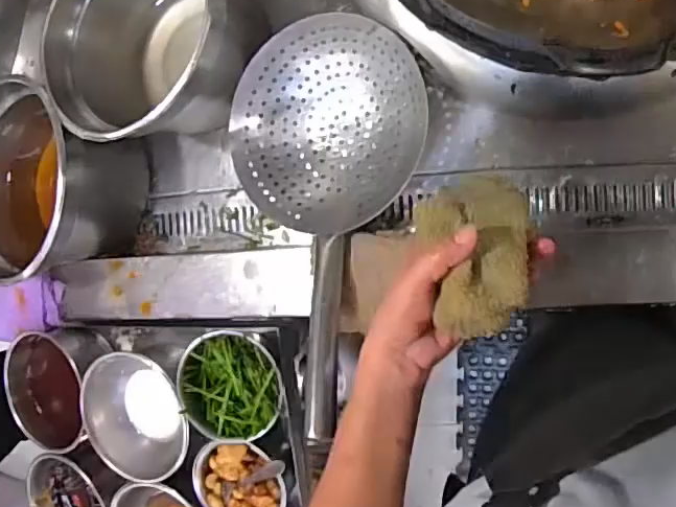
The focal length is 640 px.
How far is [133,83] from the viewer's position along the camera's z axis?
0.787 meters

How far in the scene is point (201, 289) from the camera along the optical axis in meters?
0.749

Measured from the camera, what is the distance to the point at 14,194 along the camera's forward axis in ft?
2.607

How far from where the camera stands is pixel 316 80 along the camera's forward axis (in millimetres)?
728

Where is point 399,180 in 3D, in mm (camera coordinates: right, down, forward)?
(62, -74, 653)

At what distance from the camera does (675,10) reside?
1.596 feet

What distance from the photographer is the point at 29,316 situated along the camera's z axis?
79.0 cm

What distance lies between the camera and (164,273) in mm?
767

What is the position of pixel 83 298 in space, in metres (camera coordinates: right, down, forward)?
(-0.337, 0.054, 0.787)

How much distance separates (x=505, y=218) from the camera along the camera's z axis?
512 mm

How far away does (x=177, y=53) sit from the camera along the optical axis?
0.804 metres
